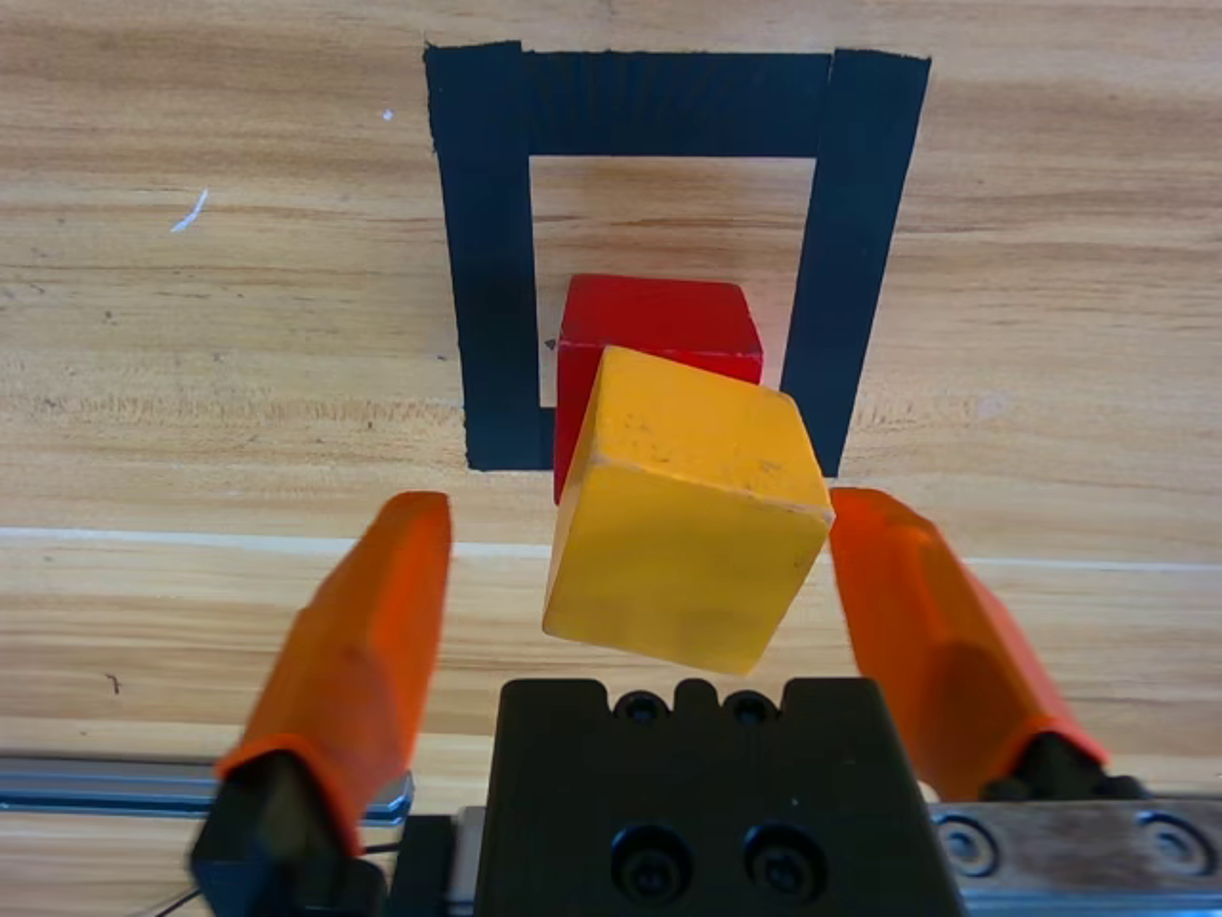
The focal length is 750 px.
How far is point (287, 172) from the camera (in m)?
0.165
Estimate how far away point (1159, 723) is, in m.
0.260
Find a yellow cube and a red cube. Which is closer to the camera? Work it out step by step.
Yellow cube: pixel (694, 524), depth: about 11.6 cm
Red cube: pixel (694, 323), depth: about 15.5 cm
Depths: 11.6 < 15.5
Closer: yellow cube
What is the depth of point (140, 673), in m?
0.262
